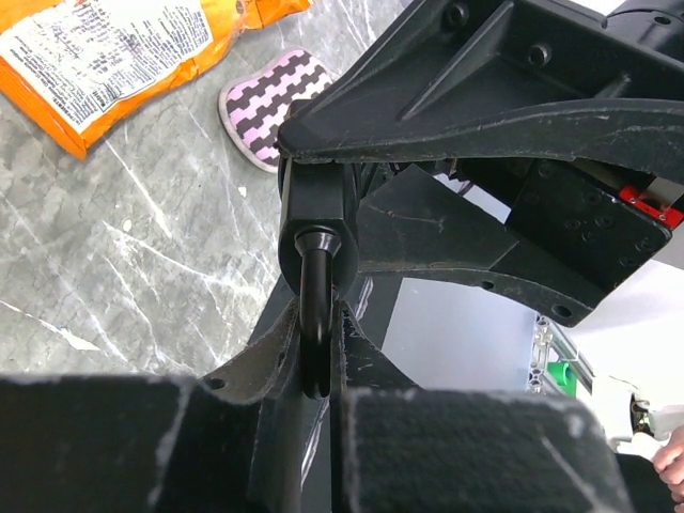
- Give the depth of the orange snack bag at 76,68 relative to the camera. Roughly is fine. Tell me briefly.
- The camera is separated from the orange snack bag at 76,68 by 260 millimetres.
